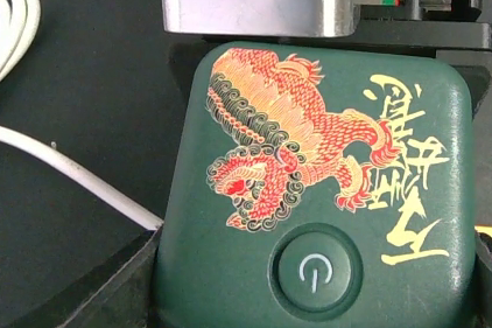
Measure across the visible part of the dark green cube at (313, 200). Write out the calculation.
Physical span ≈ 5.6 cm
Edges: (173, 187), (472, 215)
Apparent span = √((472 - 173)² + (215 - 187)²) = 300 px
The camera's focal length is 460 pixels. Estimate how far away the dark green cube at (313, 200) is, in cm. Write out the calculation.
Depth = focal length · physical span / apparent span = 460 · 5.6 / 300 = 8.6 cm
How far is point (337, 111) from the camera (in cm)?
8.8
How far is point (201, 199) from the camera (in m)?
0.083
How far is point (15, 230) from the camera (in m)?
0.234
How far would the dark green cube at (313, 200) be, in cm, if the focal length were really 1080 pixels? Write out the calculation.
Depth = focal length · physical span / apparent span = 1080 · 5.6 / 300 = 20.2 cm
